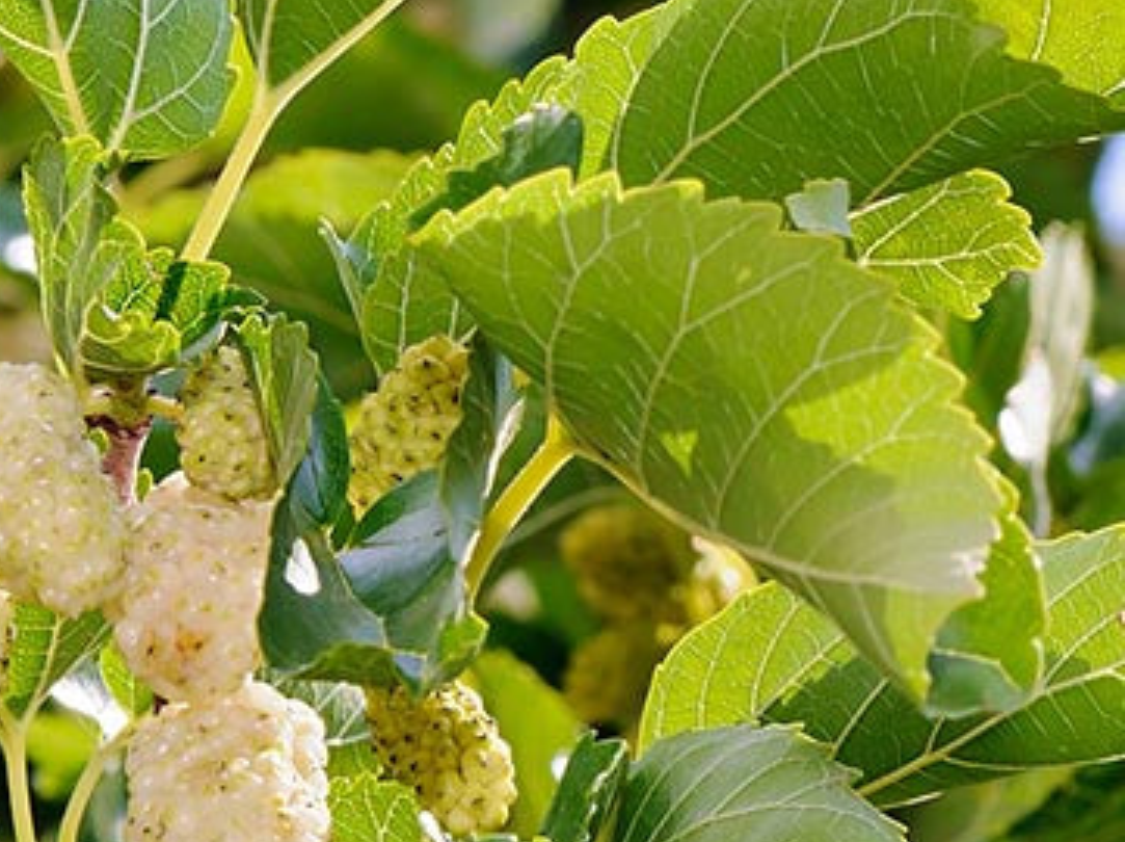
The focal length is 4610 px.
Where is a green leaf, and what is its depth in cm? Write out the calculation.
Position in the image: (743, 391)
Edge pixels: (493, 198), (980, 572)
Size in pixels = √((980 − 493)² + (572 − 198)²) = 614 px
Real size ≈ 4.6 cm
Distance = focal length × real size / size in pixels = 4610 × 4.6 / 614 = 34.5 cm
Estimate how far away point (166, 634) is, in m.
0.377
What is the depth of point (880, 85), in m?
0.379
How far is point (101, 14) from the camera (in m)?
0.403
